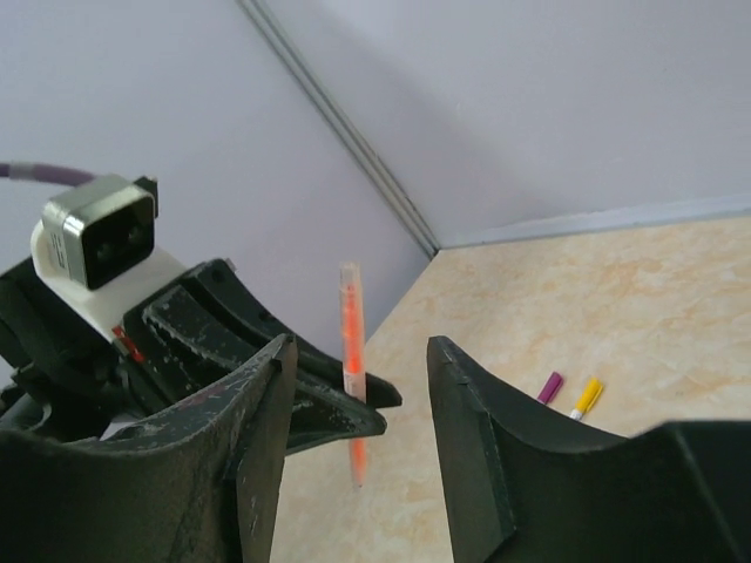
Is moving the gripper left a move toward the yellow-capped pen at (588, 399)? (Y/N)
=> N
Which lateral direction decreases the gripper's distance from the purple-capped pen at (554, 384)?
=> right
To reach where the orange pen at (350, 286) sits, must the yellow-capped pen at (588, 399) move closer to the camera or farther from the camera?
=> closer
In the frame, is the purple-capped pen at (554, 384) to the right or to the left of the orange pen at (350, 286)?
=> right
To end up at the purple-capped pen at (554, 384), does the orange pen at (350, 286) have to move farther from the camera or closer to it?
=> farther
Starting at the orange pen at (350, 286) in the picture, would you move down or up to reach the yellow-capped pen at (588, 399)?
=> down
